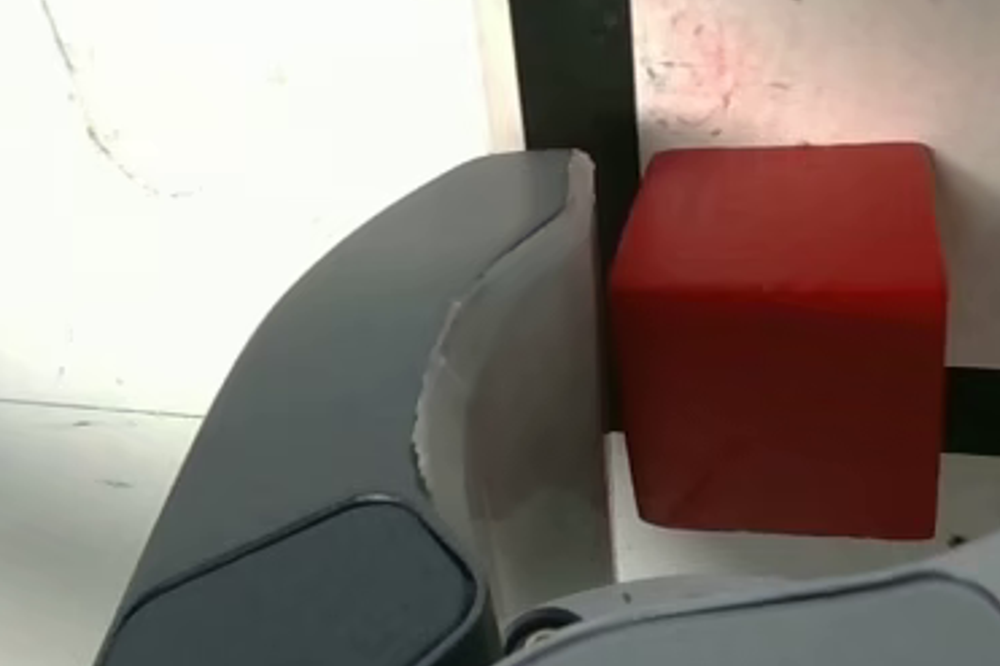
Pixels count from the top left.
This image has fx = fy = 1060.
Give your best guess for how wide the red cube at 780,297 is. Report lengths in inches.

I'd say 1.5 inches.

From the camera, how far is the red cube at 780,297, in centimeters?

The red cube at 780,297 sits about 12.3 centimeters away.

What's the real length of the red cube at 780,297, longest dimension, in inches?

About 2.1 inches.

